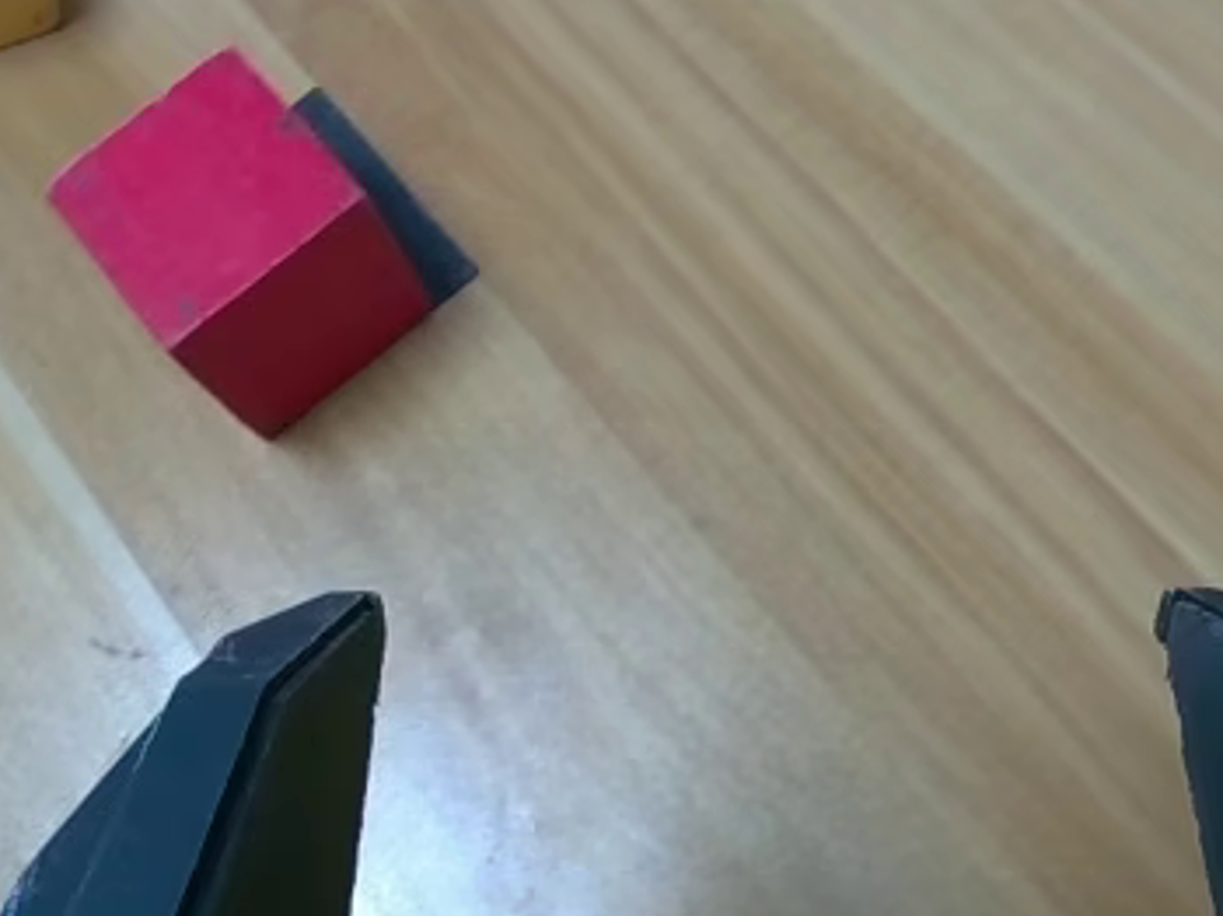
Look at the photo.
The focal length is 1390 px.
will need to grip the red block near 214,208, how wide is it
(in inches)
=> 2.1 inches.
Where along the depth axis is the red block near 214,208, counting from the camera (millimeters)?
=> 217 millimeters.
